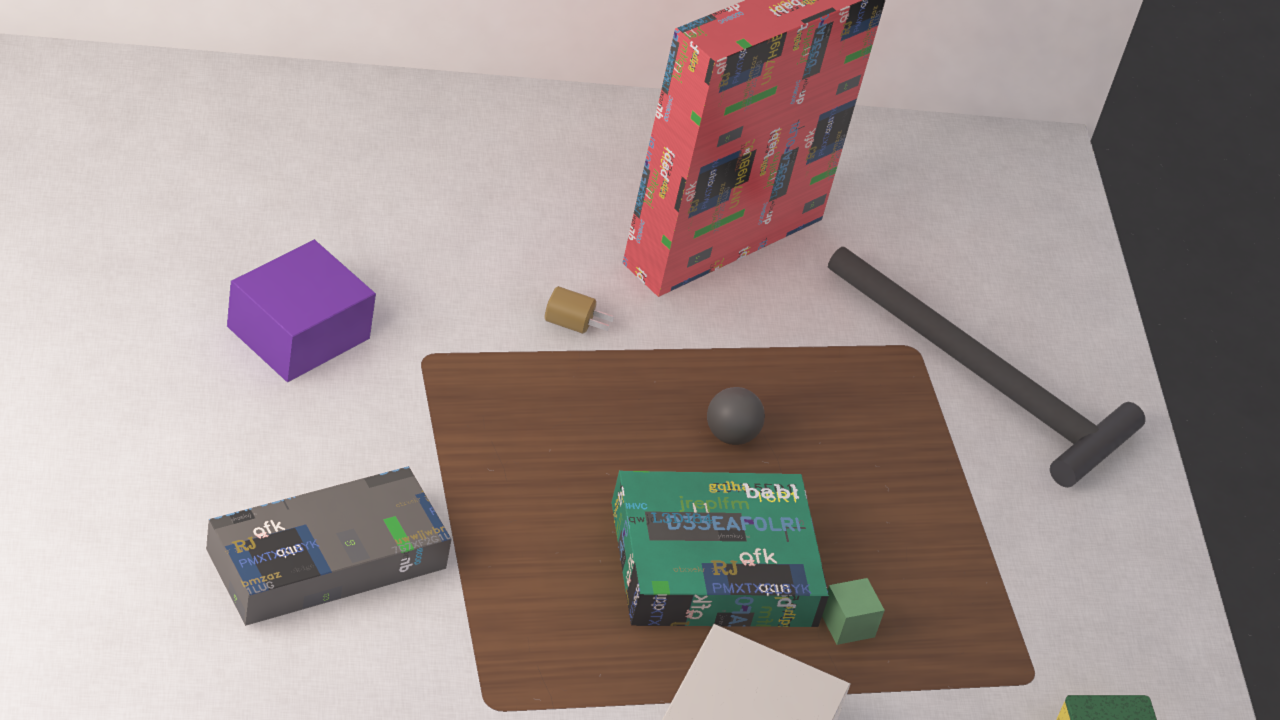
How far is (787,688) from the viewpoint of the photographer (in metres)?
2.08

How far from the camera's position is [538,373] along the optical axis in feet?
7.70

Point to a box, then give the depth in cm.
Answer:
[718, 549], 218.4 cm

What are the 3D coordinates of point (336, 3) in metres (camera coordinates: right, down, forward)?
(-0.283, -0.332, 2.547)

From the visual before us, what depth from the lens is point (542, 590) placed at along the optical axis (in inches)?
85.71

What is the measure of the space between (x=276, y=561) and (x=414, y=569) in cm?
11.5

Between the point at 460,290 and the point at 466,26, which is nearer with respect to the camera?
the point at 460,290

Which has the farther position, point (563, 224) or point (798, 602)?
point (563, 224)

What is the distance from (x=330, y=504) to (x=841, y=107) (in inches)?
24.13

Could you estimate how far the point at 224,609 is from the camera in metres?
2.11

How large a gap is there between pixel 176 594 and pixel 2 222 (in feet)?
1.44

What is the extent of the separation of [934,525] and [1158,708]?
0.794 ft

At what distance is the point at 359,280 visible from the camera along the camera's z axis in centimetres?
231.1

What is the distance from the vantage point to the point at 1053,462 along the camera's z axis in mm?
2351

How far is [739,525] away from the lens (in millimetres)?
2207

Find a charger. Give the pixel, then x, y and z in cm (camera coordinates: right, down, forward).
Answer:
(574, 311), at (-5.7, -4.2, 237.4)

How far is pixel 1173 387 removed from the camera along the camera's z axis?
3.56 m

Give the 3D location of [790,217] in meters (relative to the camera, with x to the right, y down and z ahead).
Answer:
(0.138, -0.131, 2.507)

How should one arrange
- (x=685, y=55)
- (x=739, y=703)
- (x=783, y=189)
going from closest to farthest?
1. (x=739, y=703)
2. (x=685, y=55)
3. (x=783, y=189)
